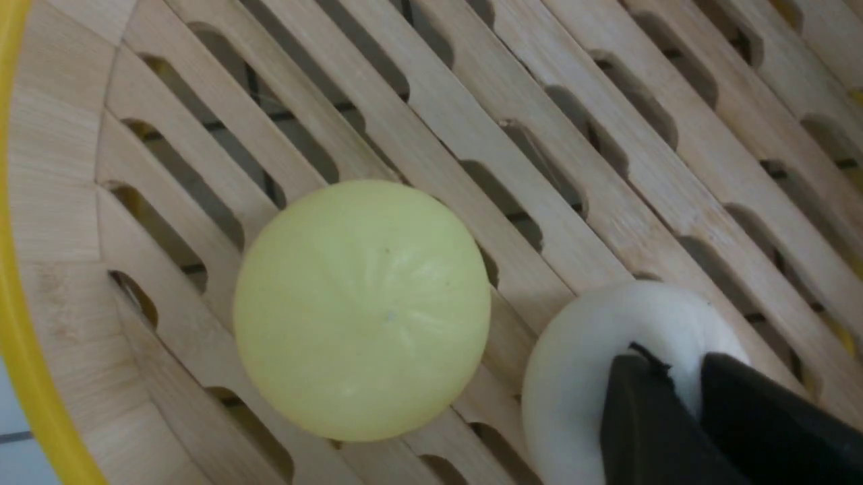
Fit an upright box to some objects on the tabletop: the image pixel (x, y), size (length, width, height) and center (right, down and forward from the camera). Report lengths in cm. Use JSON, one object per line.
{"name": "yellow round object", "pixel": [362, 309], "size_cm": [5.2, 5.2, 3.6], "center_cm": [-1.3, 1.5, 13.6]}

